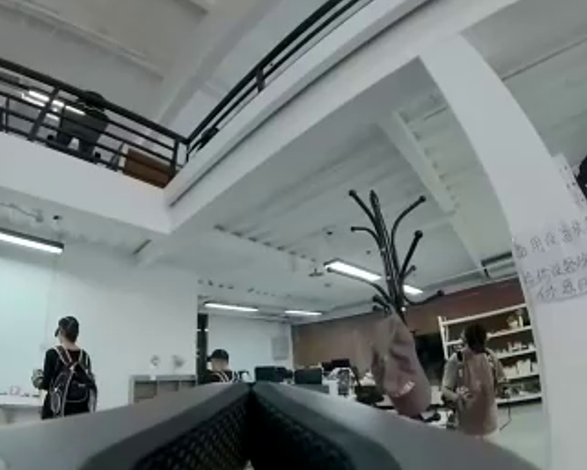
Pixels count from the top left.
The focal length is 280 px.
1. Estimate how far the spot at (112, 309) lies from the spot at (456, 211) in the physical scene.
A) 12.7 ft B) 18.2 ft
A
2. Estimate how far the spot at (181, 361) lies from the spot at (96, 459) in the physical scene.
A) 23.6 ft B) 44.6 ft C) 12.5 ft
C
3. Estimate how far the spot at (216, 207) lies from the spot at (42, 112) in the physical scene.
A) 23.8 ft B) 12.2 ft C) 6.2 ft D) 3.2 ft
C
4. By how much does the camera's distance to the spot at (42, 112) exceed its distance to the spot at (96, 459)?
A) 8.3 ft B) 5.7 ft
B
5. Find the distance between the spot at (112, 309) and the camera.
A) 6.0 ft B) 9.0 ft
B
6. Could you estimate how far the spot at (216, 207) is from the camera?
A) 4.2 ft B) 6.6 ft
B
7. State how much farther from the camera the spot at (170, 311) is than the spot at (456, 211).
A) 1.2 ft B) 2.4 ft
B
8. Please report the distance between the lens and the spot at (181, 361).
A) 5.2 ft B) 10.5 ft C) 7.4 ft
B
